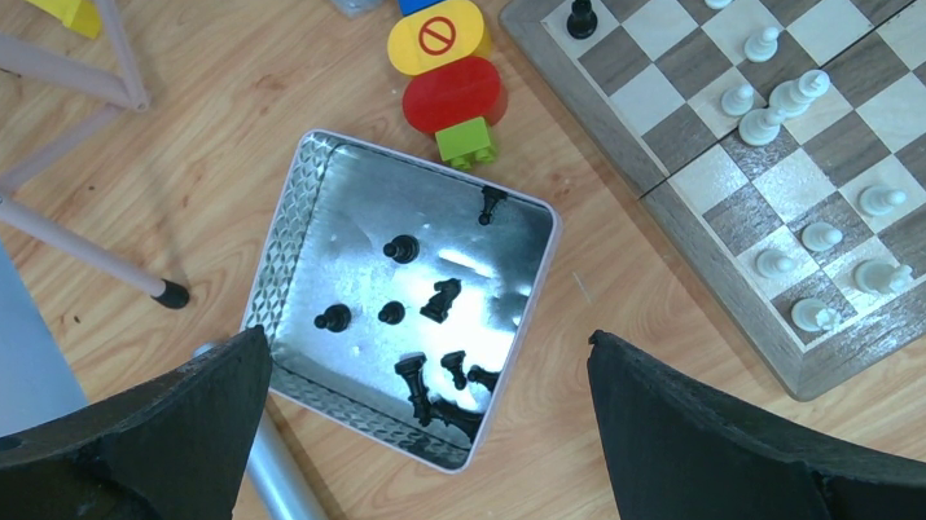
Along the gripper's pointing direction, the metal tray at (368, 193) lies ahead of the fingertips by 0.211m.
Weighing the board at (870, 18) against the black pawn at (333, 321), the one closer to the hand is the black pawn.
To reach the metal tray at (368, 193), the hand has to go left.
